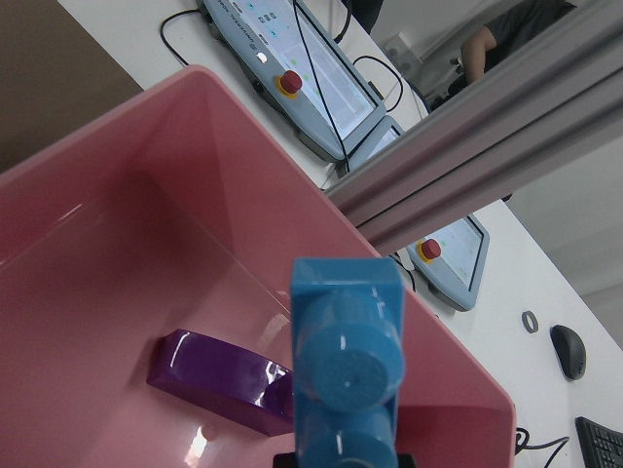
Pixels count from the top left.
1. Which sits in front relative to the camera, point x=184, y=227 or point x=616, y=363?
point x=184, y=227
2. Which sits in front relative to the camera, point x=203, y=40 or point x=159, y=268?
point x=159, y=268
3. Work out how far point x=78, y=252 is from the camera's viewpoint. Use centimetres. Leave out the unit.
27.8
4. Q: distance between point x=78, y=252 and point x=128, y=256 in centimetres? Leave out the unit.
3.1
5. What's the straight distance from point x=616, y=363 over to point x=185, y=299 in centimetres? Leave out the unit.
120.3
6. How much distance separates the camera from point x=128, y=256 in centimetres? Leave out the unit.
29.7
